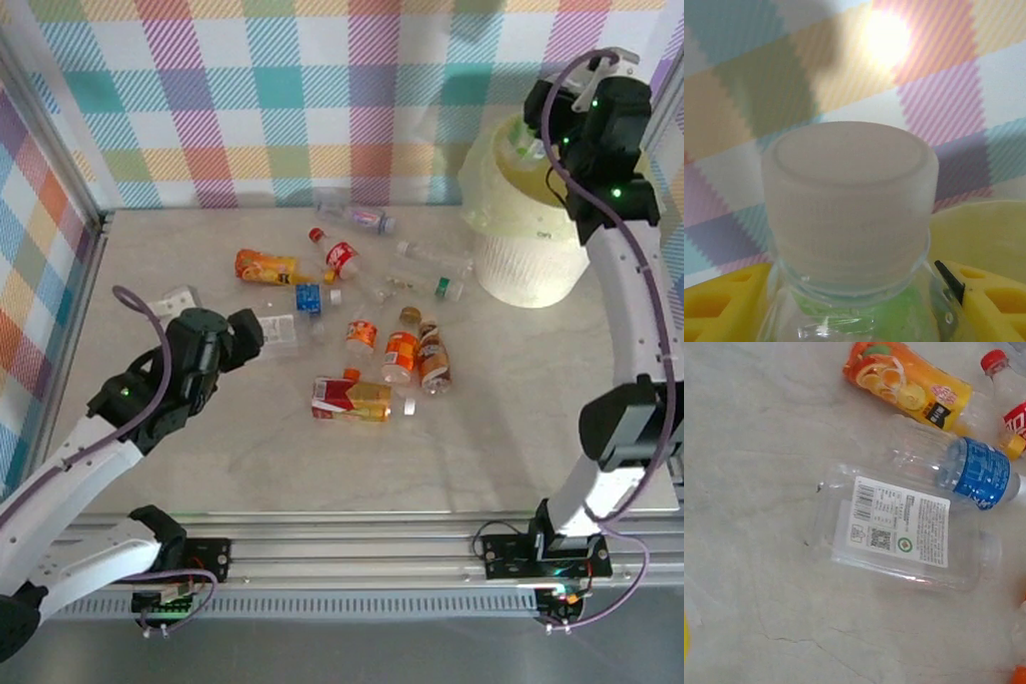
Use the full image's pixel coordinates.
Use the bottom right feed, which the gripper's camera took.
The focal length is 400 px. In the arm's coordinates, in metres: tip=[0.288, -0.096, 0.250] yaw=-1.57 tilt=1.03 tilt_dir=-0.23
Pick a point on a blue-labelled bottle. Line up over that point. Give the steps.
Blue-labelled bottle: at (979, 472)
Where the gripper would land: (765, 677)
Offset right in the image ≈ 0.155 m
Offset up in the image ≈ 0.162 m
Image right, in the arm's axes = (cos(yaw), sin(yaw)) = (cos(-1.57), sin(-1.57)) = (0.001, -1.000)
Image up, in the arm's axes = (-sin(yaw), cos(yaw)) = (1.000, 0.001)
Move = offset right · image right + offset up · image up = 0.155 · (0.001, -1.000) + 0.162 · (1.000, 0.001) = (0.162, -0.155) m
Goal = tip + move = (0.288, -0.096) + (0.162, -0.155) = (0.450, -0.251) m
Length of the move = √(0.162² + (-0.155)²) = 0.224 m
Lined up to begin with (within 0.02 m)? 0.224 ≥ 0.02, so no
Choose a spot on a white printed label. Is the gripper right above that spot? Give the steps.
White printed label: at (901, 533)
Where the gripper would land: (765, 677)
Offset right in the image ≈ 0.084 m
Offset up in the image ≈ 0.100 m
Image right, in the arm's axes = (cos(yaw), sin(yaw)) = (cos(-1.57), sin(-1.57)) = (0.001, -1.000)
Image up, in the arm's axes = (-sin(yaw), cos(yaw)) = (1.000, 0.001)
Move = offset right · image right + offset up · image up = 0.084 · (0.001, -1.000) + 0.100 · (1.000, 0.001) = (0.100, -0.084) m
Goal = tip + move = (0.288, -0.096) + (0.100, -0.084) = (0.388, -0.180) m
Length of the move = √(0.100² + (-0.084)²) = 0.131 m
Lined up (within 0.02 m)? 0.131 ≥ 0.02, so no
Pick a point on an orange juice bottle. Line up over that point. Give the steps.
Orange juice bottle: at (901, 383)
Where the gripper would land: (765, 677)
Offset right in the image ≈ 0.086 m
Offset up in the image ≈ 0.254 m
Image right, in the arm's axes = (cos(yaw), sin(yaw)) = (cos(-1.57), sin(-1.57)) = (0.001, -1.000)
Image up, in the arm's axes = (-sin(yaw), cos(yaw)) = (1.000, 0.001)
Move = offset right · image right + offset up · image up = 0.086 · (0.001, -1.000) + 0.254 · (1.000, 0.001) = (0.254, -0.086) m
Goal = tip + move = (0.288, -0.096) + (0.254, -0.086) = (0.542, -0.182) m
Length of the move = √(0.254² + (-0.086)²) = 0.268 m
Lined up to begin with (within 0.02 m)? 0.268 ≥ 0.02, so no
